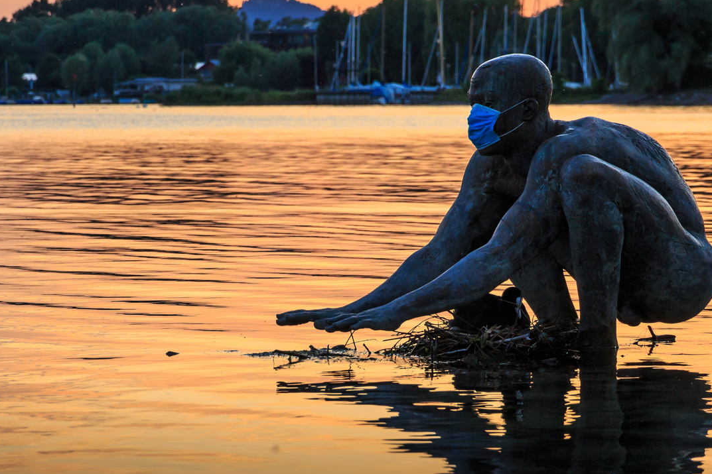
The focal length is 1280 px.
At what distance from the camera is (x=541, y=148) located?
6.43 m

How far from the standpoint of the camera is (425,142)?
151 feet

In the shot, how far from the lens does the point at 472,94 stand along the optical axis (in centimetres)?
659

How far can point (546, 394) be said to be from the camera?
6.34 m

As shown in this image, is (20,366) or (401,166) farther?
(401,166)

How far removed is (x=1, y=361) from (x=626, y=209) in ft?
11.7

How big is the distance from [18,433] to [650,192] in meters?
3.28

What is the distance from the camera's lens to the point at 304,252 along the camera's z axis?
12570 mm

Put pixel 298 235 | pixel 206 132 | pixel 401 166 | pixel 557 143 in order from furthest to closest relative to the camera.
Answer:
pixel 206 132, pixel 401 166, pixel 298 235, pixel 557 143

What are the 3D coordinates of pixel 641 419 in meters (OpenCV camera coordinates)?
(1.28, 0.82, 5.81)

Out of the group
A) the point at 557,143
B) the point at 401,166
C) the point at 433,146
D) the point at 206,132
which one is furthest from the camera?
the point at 206,132

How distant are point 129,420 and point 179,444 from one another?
539 millimetres

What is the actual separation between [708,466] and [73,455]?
8.22 feet

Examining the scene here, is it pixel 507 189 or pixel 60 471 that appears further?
pixel 507 189

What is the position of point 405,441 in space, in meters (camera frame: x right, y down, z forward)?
(0.21, 0.86, 5.40)

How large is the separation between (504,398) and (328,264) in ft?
17.9

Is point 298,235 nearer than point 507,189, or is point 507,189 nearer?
point 507,189

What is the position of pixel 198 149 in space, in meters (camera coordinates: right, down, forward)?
(-5.03, -2.80, 40.85)

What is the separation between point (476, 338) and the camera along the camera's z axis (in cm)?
701

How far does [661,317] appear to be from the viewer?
692 cm

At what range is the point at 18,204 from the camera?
1892cm

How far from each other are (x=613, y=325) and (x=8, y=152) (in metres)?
35.0

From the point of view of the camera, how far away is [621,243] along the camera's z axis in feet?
20.9
